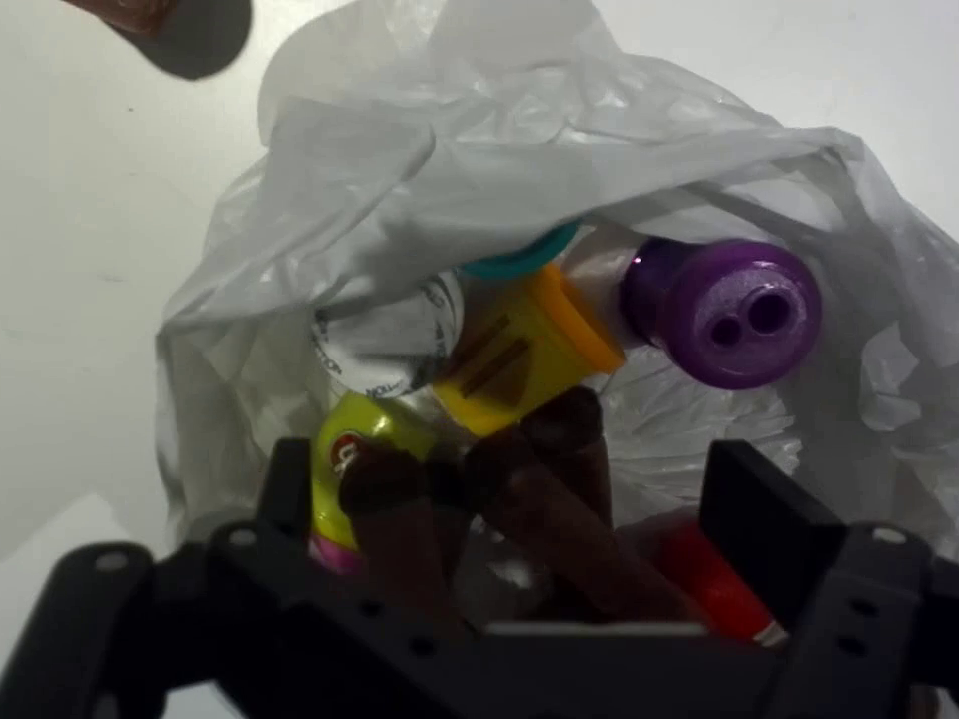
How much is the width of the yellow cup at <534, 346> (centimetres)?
3.8 cm

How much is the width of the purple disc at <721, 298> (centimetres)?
4.4 cm

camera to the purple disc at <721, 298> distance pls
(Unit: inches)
Approximately 8.4 in.

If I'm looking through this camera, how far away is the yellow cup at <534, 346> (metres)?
Looks like 0.236 m.

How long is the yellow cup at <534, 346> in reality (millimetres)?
59 mm or so.

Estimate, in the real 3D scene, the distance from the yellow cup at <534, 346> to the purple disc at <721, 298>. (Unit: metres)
I get 0.056 m.

